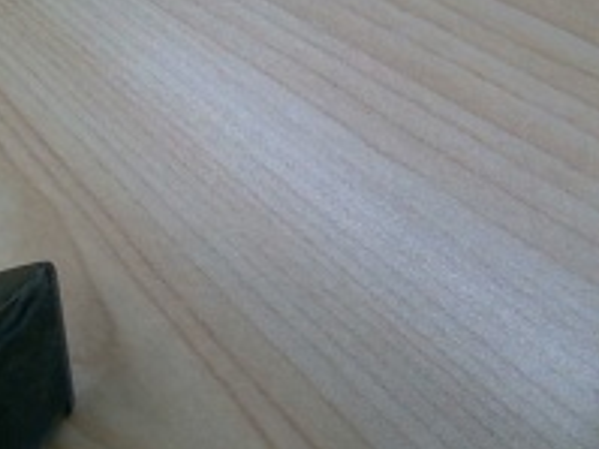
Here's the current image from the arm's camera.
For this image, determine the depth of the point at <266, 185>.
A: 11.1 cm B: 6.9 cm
A
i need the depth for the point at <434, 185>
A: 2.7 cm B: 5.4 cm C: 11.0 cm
C
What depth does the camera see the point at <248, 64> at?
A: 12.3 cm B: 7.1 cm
A
